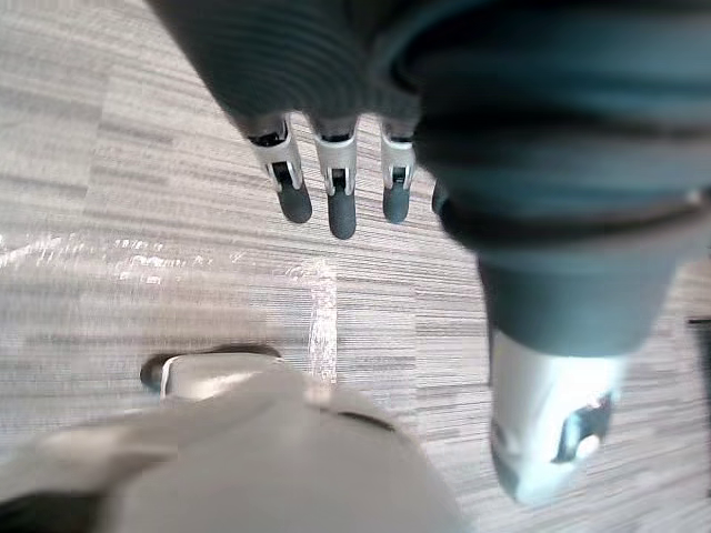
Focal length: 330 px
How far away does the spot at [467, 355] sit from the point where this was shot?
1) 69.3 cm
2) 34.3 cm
1
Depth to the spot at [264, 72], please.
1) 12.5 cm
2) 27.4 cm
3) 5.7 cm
3
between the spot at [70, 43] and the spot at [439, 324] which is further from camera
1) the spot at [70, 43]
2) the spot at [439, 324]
2
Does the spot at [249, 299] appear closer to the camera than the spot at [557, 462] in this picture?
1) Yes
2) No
2
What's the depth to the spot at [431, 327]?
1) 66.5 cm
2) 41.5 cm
1
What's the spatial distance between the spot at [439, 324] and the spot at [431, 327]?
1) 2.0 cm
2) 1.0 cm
1
